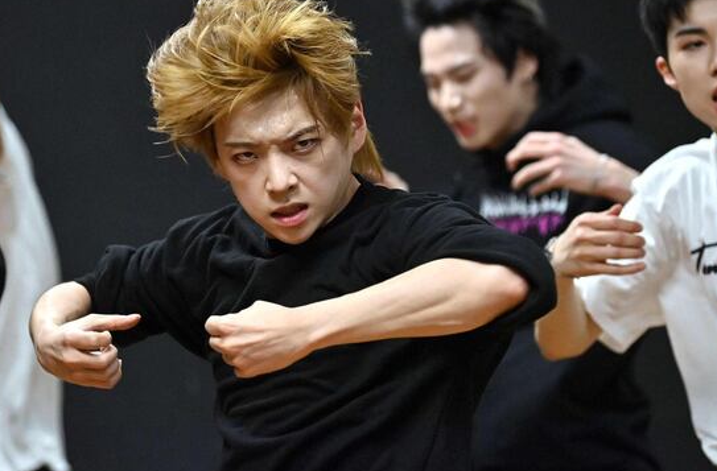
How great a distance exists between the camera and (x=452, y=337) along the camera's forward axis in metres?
3.90

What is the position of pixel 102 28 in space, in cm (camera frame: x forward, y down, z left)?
(864, -58, 72)

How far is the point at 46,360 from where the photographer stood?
4.06 m

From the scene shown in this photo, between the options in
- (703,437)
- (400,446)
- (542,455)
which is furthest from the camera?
(542,455)

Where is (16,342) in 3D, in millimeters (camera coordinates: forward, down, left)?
(6936, 242, 774)

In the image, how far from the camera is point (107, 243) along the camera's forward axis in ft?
28.0

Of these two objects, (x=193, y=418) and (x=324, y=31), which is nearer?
(x=324, y=31)

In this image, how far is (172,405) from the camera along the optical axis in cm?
848

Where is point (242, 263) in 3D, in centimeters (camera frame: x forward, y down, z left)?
(413, 4, 16)

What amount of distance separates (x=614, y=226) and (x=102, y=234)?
407cm

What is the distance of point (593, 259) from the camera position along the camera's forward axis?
4.67 m

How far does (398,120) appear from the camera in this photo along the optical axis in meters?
8.42

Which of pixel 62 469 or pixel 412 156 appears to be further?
pixel 412 156

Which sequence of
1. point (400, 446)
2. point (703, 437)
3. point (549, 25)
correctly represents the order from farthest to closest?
point (549, 25), point (703, 437), point (400, 446)

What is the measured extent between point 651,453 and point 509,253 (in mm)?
2712

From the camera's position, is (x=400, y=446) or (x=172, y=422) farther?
(x=172, y=422)

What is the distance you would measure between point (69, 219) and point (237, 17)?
15.3 feet

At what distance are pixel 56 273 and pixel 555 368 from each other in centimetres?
156

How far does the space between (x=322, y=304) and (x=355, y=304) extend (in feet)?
0.15

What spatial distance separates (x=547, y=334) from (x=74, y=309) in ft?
3.59

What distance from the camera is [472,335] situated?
3.89 metres

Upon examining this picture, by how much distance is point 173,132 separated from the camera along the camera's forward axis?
13.3 ft

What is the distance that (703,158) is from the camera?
4.90 m
